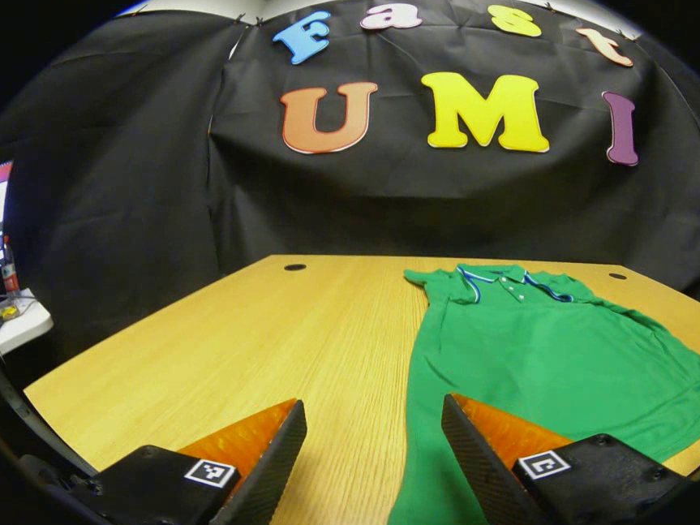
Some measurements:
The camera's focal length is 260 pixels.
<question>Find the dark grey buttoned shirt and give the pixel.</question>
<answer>No dark grey buttoned shirt visible.</answer>
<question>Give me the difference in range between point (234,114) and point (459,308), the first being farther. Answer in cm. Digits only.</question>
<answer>33.3</answer>
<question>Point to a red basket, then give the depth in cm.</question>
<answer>Red basket not visible.</answer>
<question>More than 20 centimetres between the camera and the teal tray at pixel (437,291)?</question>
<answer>Teal tray not found.</answer>
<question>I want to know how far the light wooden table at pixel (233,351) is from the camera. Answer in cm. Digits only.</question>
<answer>27.3</answer>
